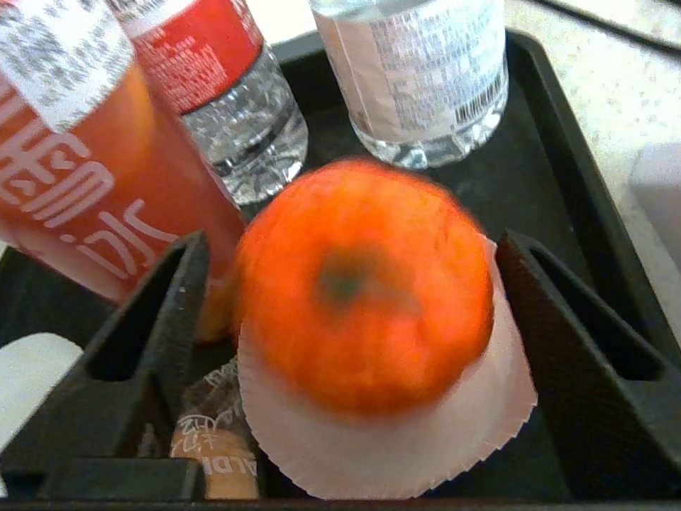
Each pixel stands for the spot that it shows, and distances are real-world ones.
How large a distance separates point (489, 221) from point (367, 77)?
7.3cm

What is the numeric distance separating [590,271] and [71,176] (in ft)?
0.540

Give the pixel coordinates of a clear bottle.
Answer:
(422,79)

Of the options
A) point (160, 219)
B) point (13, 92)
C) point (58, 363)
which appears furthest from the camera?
point (58, 363)

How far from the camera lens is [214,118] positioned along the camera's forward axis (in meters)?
0.202

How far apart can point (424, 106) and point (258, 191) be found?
0.095 metres

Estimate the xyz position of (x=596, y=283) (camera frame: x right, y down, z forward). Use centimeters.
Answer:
(8.6, 0.9, 15.7)

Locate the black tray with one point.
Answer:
[572, 142]

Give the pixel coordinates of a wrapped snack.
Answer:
(208, 440)

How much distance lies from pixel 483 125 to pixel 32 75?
0.535ft

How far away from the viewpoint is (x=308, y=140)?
0.250 metres

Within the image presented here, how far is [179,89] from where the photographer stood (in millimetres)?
188

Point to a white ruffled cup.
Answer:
[387,440]

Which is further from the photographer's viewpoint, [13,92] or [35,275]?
[35,275]

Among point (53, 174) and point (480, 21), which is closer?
point (53, 174)

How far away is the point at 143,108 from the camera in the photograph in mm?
129

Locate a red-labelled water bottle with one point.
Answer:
(231, 93)

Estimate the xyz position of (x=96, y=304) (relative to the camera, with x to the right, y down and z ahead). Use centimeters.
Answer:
(-13.2, 2.7, 23.9)

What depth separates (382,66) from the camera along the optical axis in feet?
0.550

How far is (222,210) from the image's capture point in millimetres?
168

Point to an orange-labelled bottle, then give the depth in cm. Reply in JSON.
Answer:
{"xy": [3, 120], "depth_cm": 10.0}

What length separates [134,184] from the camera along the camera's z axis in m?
0.130

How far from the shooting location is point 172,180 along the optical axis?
14.2cm
